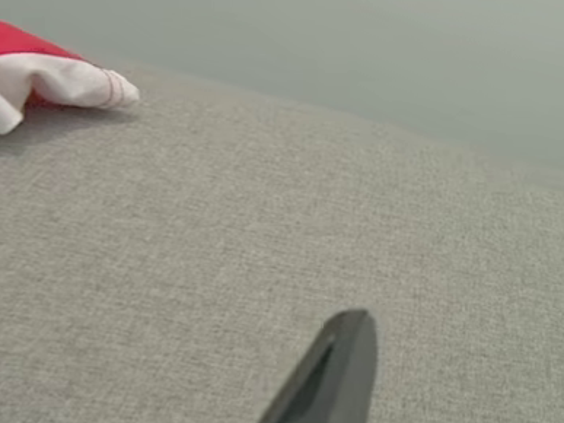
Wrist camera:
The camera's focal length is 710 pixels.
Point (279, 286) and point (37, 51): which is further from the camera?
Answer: Of point (279, 286) and point (37, 51), the one with the larger depth is point (37, 51).
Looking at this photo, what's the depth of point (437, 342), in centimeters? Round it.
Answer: Measured from the camera, point (437, 342) is 25 cm away.
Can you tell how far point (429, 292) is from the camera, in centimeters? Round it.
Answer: Looking through the camera, point (429, 292) is about 27 cm away.
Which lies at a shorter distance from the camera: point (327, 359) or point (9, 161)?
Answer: Comparing how far point (327, 359) and point (9, 161) are from the camera, the nearer is point (327, 359).
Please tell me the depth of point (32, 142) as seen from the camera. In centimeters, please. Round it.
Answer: From the lens, point (32, 142) is about 35 cm away.
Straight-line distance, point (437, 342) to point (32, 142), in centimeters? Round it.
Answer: The actual distance between point (437, 342) and point (32, 142) is close to 19 cm.
